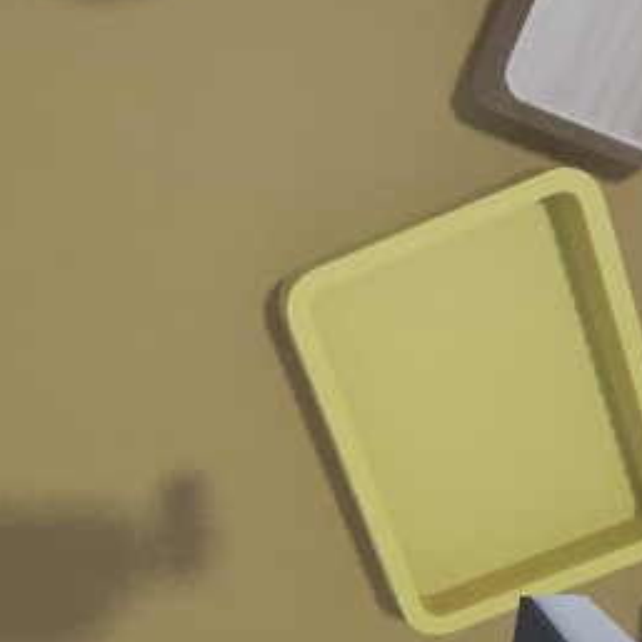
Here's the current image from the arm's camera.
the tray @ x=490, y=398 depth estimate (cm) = 27.3
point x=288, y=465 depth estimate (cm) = 26.6
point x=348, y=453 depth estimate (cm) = 25.1
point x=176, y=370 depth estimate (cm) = 25.1
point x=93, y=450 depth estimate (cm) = 25.0
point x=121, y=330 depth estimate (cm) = 24.5
